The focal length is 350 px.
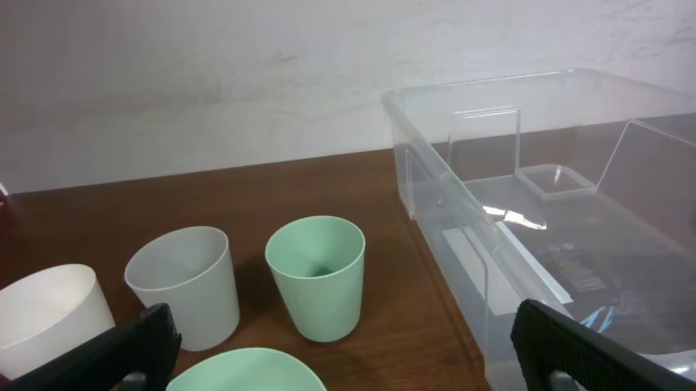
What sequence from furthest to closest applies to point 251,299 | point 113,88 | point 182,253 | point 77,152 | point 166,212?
point 77,152
point 113,88
point 166,212
point 251,299
point 182,253

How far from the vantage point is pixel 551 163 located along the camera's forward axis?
46.1 cm

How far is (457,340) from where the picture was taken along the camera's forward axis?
0.928 feet

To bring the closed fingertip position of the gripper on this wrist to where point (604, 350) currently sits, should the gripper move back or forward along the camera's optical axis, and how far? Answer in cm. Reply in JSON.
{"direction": "back", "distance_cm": 3.0}

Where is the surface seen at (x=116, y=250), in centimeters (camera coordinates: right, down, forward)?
(-29.0, 6.7, 43.6)

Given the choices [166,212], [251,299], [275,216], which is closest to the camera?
[251,299]

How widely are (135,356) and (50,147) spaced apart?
0.690 metres

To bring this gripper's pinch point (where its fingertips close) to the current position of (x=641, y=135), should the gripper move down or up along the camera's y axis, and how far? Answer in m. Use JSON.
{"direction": "up", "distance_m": 0.097}

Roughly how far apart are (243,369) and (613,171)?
1.392ft

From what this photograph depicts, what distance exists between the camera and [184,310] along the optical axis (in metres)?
0.257

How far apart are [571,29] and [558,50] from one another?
0.112ft

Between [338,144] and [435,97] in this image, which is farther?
[338,144]

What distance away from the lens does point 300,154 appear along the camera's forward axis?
2.071 ft

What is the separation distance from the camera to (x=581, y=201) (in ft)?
1.342

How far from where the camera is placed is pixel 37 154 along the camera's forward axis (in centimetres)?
58.8

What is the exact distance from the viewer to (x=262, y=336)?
304mm

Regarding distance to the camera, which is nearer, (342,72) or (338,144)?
(342,72)

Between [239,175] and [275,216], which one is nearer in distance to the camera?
[275,216]

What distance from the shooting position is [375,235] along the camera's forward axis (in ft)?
1.361

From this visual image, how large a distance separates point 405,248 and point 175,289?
233mm

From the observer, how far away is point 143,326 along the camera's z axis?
80 millimetres

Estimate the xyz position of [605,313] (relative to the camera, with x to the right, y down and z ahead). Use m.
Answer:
(0.211, 0.096, 0.288)

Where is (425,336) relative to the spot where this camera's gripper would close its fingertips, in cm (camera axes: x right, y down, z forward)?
(6.3, 8.1, 19.3)

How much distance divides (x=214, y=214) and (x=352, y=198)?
7.60 inches

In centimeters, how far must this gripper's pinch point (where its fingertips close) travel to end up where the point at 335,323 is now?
19.0

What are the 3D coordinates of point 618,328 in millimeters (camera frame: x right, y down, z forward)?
(213, 105, 276)

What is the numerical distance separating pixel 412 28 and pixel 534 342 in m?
0.552
